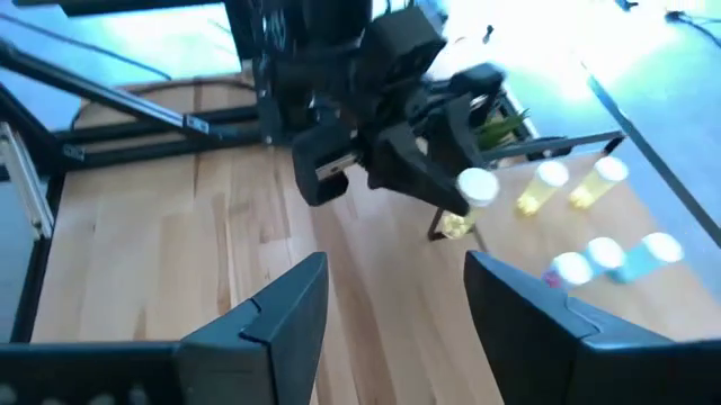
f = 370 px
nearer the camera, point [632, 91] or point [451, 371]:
point [451, 371]
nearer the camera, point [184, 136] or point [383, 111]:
point [383, 111]
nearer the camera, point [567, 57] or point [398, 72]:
point [398, 72]
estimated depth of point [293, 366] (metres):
0.071
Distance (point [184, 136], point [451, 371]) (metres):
0.490
